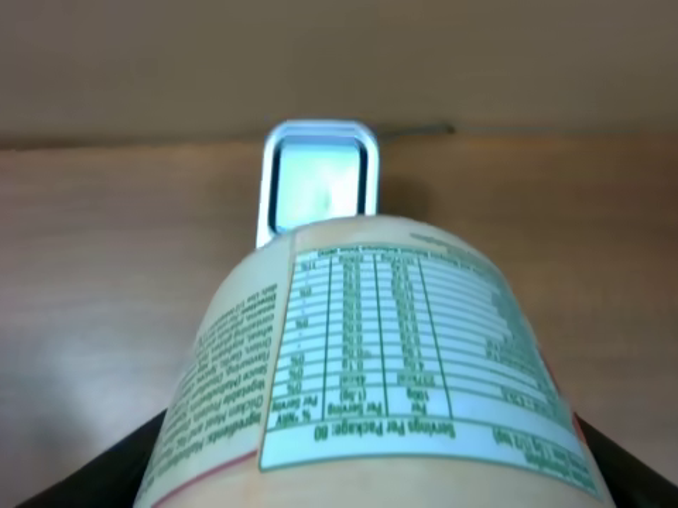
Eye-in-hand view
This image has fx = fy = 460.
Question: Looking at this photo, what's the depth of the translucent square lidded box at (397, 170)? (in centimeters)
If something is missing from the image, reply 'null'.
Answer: null

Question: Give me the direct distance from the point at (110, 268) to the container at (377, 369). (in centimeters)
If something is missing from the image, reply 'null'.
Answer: 42.6 cm.

